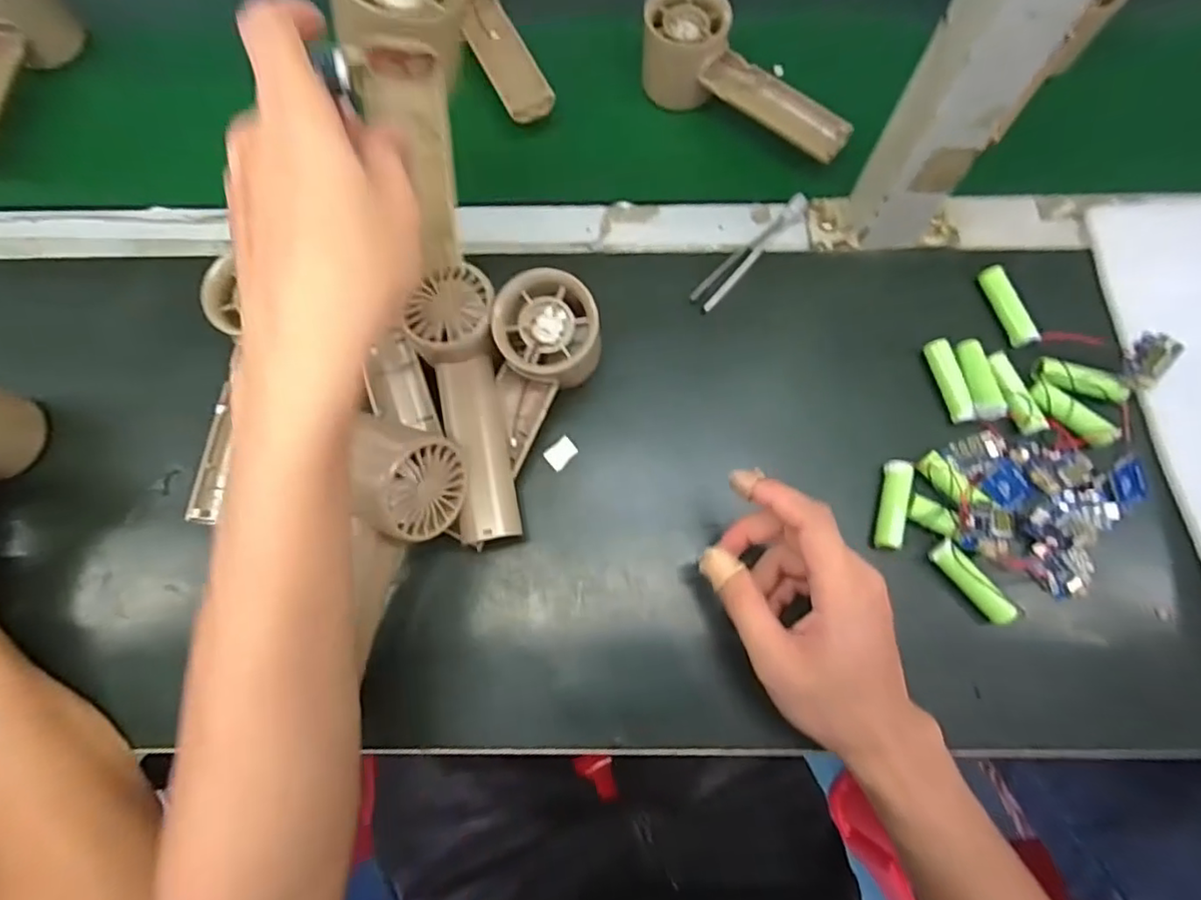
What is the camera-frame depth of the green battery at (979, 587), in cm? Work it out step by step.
Opposite edges: (935, 545), (1011, 623)
Physical size across the line of sight ≈ 5.9 cm
Size in the image = √((1011 − 935)² + (623 − 545)²) = 109 px
Focal length ≈ 610 px
Depth = focal length × physical size / size in the image = 610 × 5.9 / 109 = 33.0 cm
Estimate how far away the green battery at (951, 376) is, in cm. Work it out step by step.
Opposite edges: (932, 340), (967, 422)
Physical size across the line of sight ≈ 5.4 cm
Size in the image = √((967 − 932)² + (422 − 340)²) = 89 px
Depth = focal length × physical size / size in the image = 610 × 5.4 / 89 = 37.0 cm
